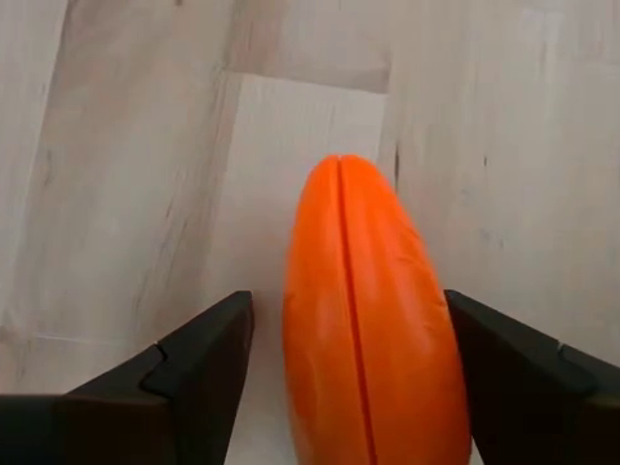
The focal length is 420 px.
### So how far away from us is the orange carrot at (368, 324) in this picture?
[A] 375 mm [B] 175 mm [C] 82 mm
[C] 82 mm

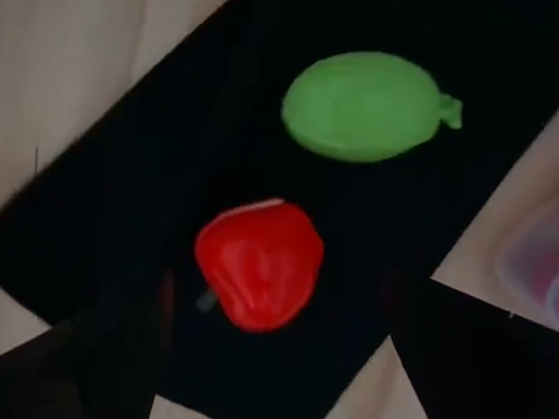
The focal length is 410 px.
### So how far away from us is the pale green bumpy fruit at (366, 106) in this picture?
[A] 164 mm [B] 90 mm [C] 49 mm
[A] 164 mm

